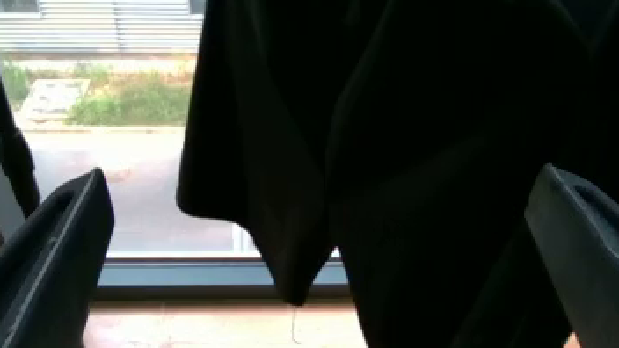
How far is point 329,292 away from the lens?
5.114 ft

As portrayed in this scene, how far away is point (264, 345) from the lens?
141.9 cm

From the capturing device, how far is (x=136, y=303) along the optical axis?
4.966 feet

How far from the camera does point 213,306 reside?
1514 mm
